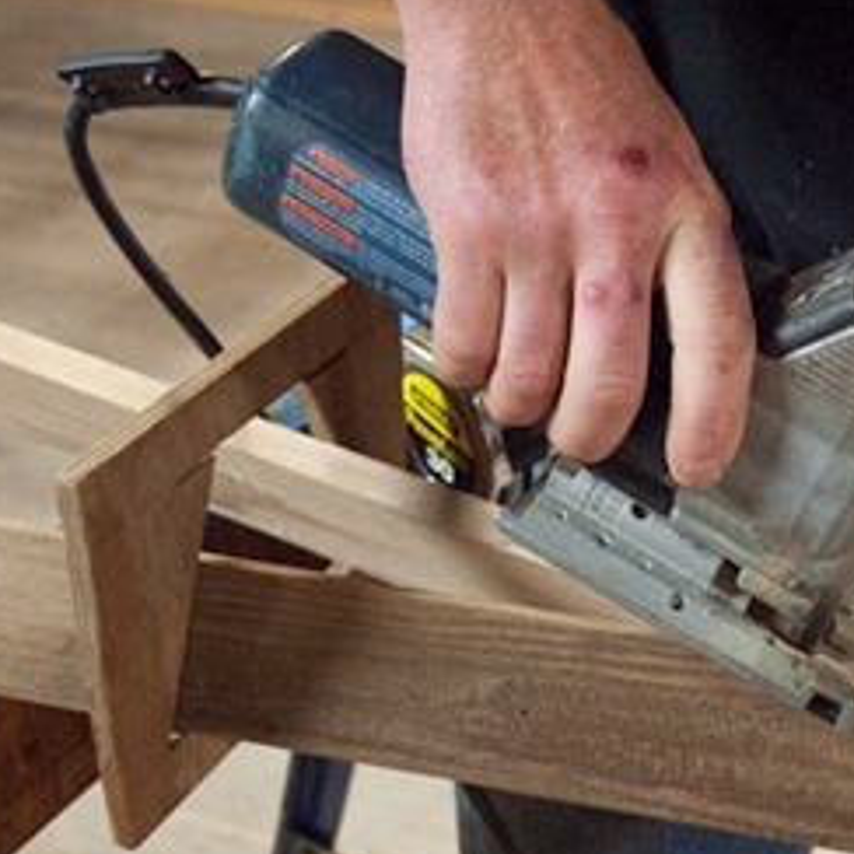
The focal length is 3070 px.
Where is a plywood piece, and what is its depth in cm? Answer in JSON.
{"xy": [166, 533], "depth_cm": 98.5}
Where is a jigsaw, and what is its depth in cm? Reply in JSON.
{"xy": [817, 369], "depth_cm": 94.5}
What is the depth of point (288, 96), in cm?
101.6
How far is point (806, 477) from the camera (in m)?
0.970
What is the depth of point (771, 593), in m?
1.008
